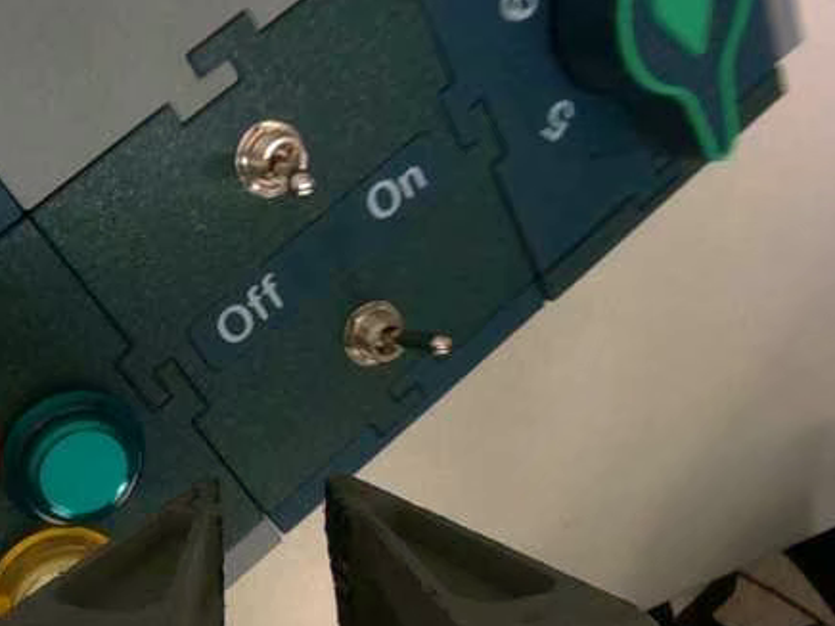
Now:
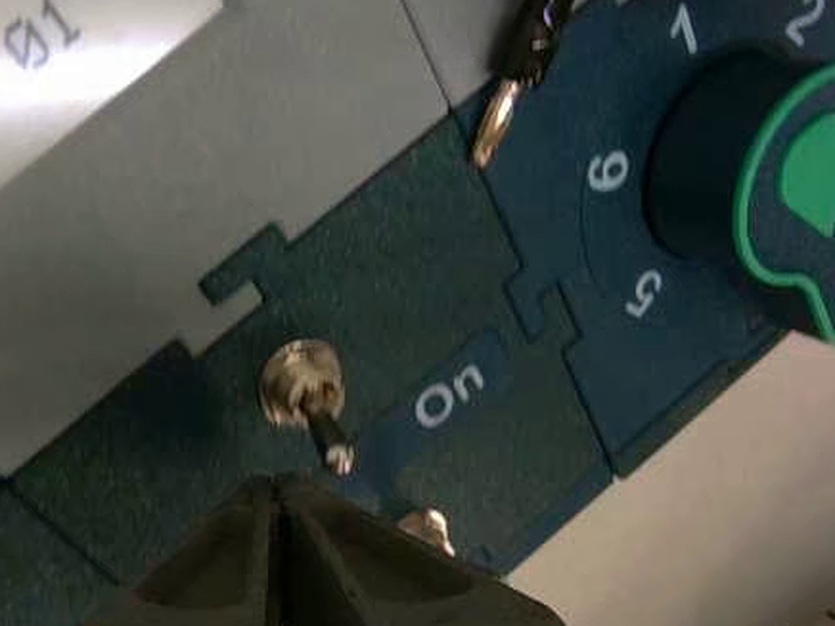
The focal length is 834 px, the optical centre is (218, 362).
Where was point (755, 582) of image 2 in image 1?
[708, 515]
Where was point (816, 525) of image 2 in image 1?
[761, 461]
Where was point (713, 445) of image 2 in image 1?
[657, 371]
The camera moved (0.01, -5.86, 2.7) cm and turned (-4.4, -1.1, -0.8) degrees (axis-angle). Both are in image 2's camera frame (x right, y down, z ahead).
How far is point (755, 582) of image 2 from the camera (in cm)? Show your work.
Same point in image 1: (708, 515)
Lens distortion: small
Without the rotation = (708, 515) rotated by (4.4, 1.1, 0.8) degrees = (722, 458)
Shift in y = 458 - 582 = -124 px
Pixels from centre = 458 - 362 = 96 px
Depth = (focal length * move down - pixels from centre * move ahead) / shift = (834 * (-5.86) - 96 * 2.7) / (-124) = (-4887.24 - 259.2) / (-124) = -5146.44 / (-124) = 41.5 cm
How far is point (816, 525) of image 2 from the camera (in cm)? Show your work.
Same point in image 1: (761, 461)
Lens distortion: small
Without the rotation = (761, 461) rotated by (4.4, 1.1, 0.8) degrees = (779, 405)
Shift in y = 405 - 525 = -120 px
Pixels from centre = 405 - 362 = 43 px
Depth = (focal length * move down - pixels from centre * move ahead) / shift = (834 * (-5.86) - 43 * 2.7) / (-120) = (-4887.24 - 116.1) / (-120) = -5003.34 / (-120) = 41.7 cm
